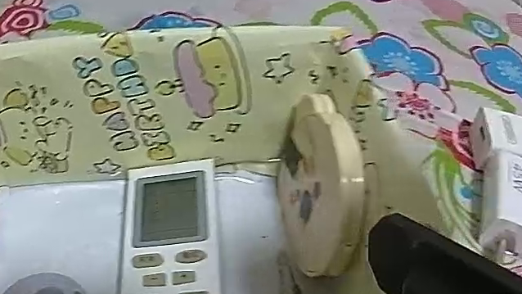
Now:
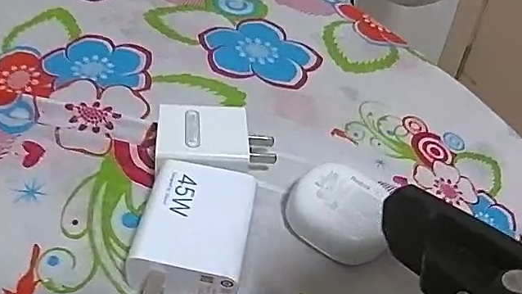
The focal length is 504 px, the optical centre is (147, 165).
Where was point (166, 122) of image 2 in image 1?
[492, 121]
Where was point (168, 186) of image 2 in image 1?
[508, 170]
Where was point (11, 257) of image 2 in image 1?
hidden
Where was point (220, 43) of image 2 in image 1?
[486, 60]
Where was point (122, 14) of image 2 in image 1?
[404, 19]
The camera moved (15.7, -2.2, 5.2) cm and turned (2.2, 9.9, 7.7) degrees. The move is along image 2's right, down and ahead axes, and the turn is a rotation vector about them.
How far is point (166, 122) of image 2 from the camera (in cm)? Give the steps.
In image 1: (492, 121)
Lens distortion: too large to triangulate
Estimated depth ≈ 25.1 cm
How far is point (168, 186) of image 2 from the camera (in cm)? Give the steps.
In image 1: (508, 170)
Lens distortion: too large to triangulate
Estimated depth ≈ 22.1 cm
